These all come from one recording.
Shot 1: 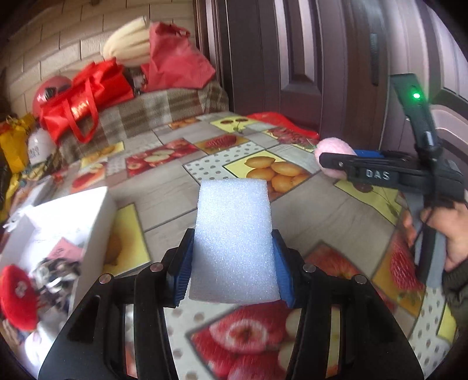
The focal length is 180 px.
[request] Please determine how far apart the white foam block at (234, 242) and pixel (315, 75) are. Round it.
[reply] 69 centimeters
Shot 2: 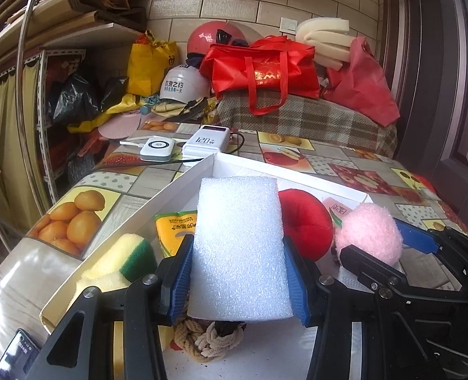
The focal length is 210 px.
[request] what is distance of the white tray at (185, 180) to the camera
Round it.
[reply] 25 centimeters
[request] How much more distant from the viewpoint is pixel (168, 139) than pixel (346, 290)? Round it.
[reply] 34 centimeters
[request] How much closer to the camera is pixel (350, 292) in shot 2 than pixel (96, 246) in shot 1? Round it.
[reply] 8 centimeters
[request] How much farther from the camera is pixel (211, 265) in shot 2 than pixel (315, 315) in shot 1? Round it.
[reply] 5 centimeters
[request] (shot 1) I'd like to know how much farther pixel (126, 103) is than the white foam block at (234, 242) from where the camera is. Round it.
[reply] 43 centimeters
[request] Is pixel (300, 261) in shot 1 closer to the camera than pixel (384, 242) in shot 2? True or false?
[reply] true
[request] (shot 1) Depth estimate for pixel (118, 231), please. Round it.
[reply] 20 centimeters
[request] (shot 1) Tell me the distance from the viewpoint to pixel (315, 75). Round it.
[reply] 51 centimeters
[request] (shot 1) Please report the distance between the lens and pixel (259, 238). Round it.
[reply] 11 centimeters
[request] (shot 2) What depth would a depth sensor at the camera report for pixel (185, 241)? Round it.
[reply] 11 centimeters
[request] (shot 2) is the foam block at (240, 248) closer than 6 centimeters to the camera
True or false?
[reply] false
